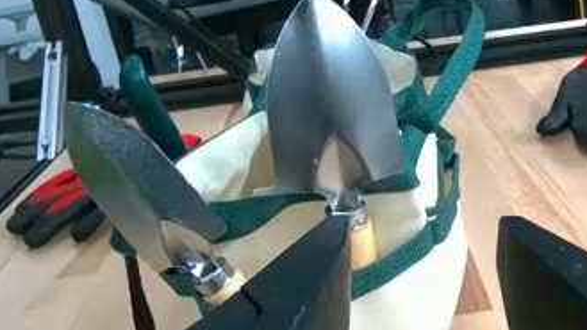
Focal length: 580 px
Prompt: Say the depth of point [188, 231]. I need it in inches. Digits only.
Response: 8.0

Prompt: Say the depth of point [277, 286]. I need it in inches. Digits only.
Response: 3.1

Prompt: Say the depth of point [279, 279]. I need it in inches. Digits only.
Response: 3.1

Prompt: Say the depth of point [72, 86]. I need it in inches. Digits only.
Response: 30.2

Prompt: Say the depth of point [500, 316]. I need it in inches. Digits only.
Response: 12.9

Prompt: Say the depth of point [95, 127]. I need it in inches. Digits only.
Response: 7.5

